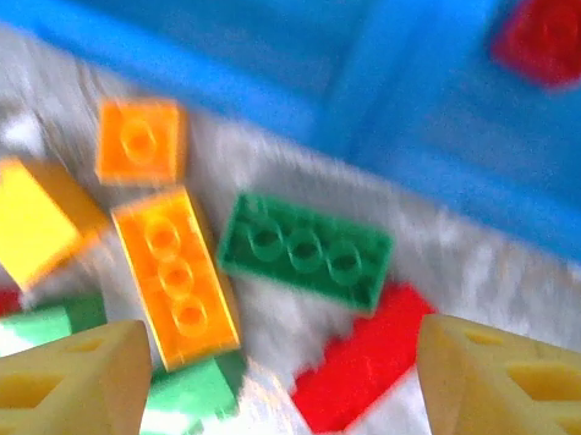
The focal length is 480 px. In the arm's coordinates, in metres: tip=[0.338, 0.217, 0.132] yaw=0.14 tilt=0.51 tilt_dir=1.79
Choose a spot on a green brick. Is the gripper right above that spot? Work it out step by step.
Green brick: at (279, 240)
Where the gripper would land: (294, 267)
Gap right in the image ≈ -0.006 m
Gap up in the image ≈ 0.011 m
Image right, in the arm's axes = (cos(yaw), sin(yaw)) = (cos(0.14), sin(0.14)) = (0.990, 0.140)
Image up, in the arm's axes = (-sin(yaw), cos(yaw)) = (-0.140, 0.990)
Move = gap right × image right + gap up × image up = -0.006 × (0.990, 0.140) + 0.011 × (-0.140, 0.990) = (-0.007, 0.010) m
New position = tip + move = (0.338, 0.217) + (-0.007, 0.010) = (0.331, 0.227) m
Distance to move = √((-0.007)² + 0.010²) = 0.012 m
Lined up (within 0.02 m)? 0.012 < 0.02, so yes
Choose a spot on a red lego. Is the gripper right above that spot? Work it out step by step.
Red lego: at (366, 362)
Where the gripper would land: (294, 267)
Gap right in the image ≈ 0.027 m
Gap up in the image ≈ -0.033 m
Image right, in the arm's axes = (cos(yaw), sin(yaw)) = (cos(0.14), sin(0.14)) = (0.990, 0.140)
Image up, in the arm's axes = (-sin(yaw), cos(yaw)) = (-0.140, 0.990)
Move = gap right × image right + gap up × image up = 0.027 × (0.990, 0.140) + (-0.033) × (-0.140, 0.990) = (0.031, -0.029) m
New position = tip + move = (0.338, 0.217) + (0.031, -0.029) = (0.369, 0.188) m
Distance to move = √(0.031² + (-0.029)²) = 0.042 m
Lined up (within 0.02 m)? 0.042 ≥ 0.02, so no
